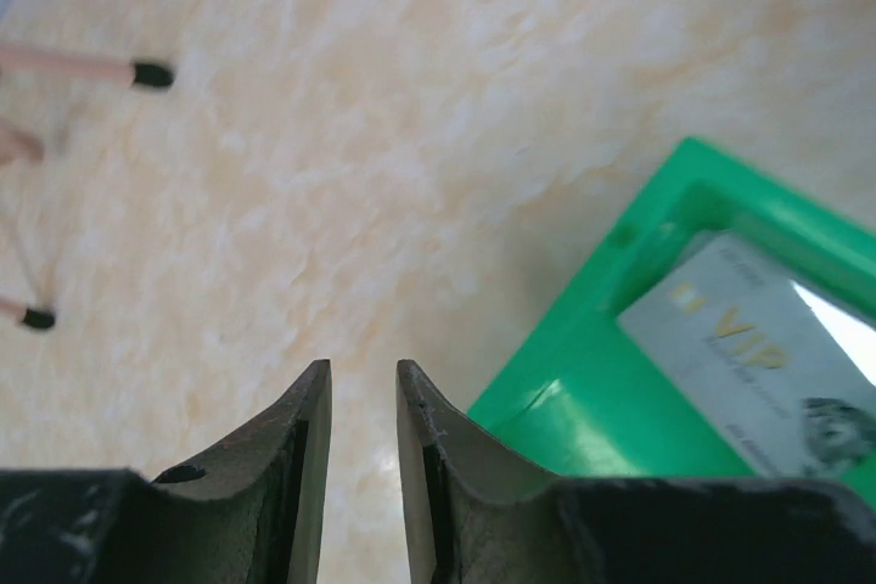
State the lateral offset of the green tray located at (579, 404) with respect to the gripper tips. Right 9.8 centimetres.
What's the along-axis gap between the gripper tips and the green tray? Approximately 3.8 centimetres.
